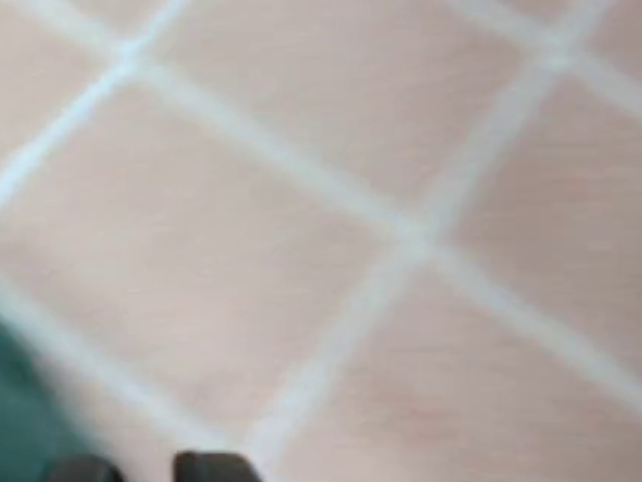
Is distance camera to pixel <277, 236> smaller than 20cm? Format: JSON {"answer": true}
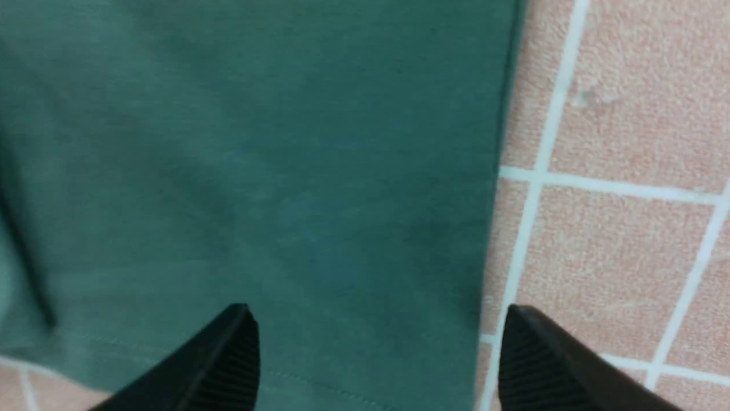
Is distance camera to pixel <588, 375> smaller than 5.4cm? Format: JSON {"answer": false}
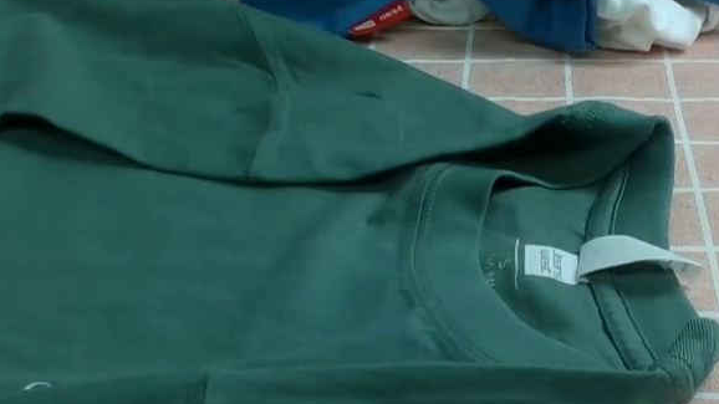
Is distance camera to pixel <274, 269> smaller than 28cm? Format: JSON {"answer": false}
